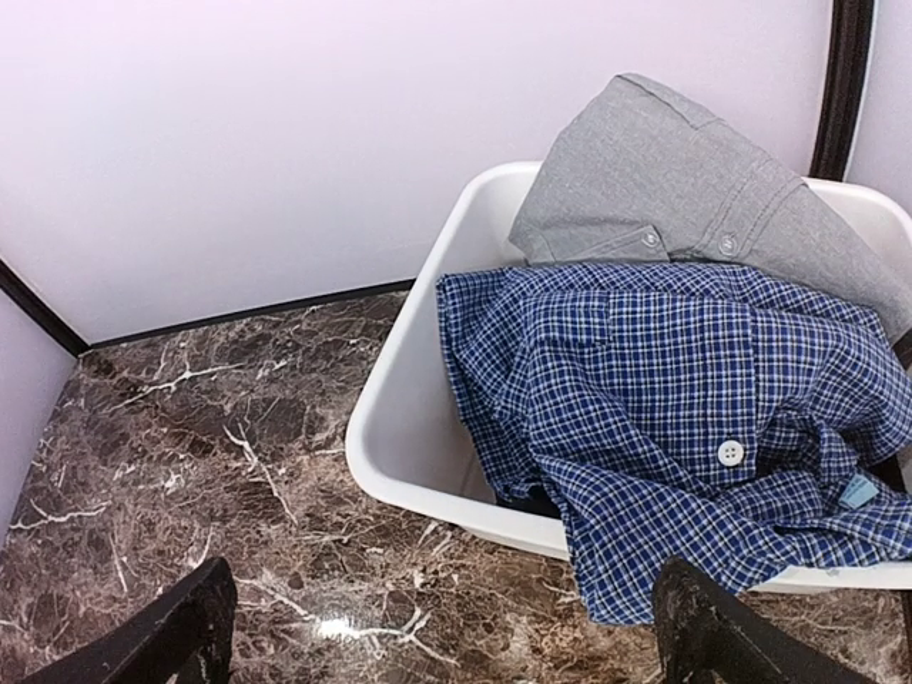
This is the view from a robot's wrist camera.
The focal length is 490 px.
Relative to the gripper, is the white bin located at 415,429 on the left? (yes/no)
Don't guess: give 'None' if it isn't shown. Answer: Yes.
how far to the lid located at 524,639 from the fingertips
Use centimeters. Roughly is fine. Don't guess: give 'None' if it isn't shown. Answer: None
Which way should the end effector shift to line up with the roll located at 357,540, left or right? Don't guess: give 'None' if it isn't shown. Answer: None
